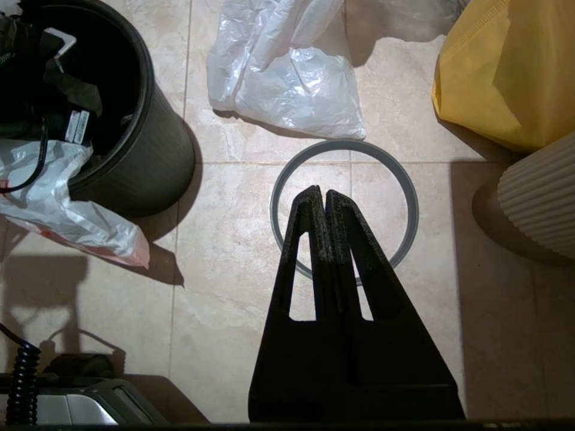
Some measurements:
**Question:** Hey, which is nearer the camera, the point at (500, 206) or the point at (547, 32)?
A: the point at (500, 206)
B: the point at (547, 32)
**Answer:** B

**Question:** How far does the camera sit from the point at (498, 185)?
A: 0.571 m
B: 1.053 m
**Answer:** A

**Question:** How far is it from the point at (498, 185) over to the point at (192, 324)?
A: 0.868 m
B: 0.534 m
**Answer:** B

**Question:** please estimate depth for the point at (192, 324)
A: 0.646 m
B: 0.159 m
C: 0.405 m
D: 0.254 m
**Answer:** A

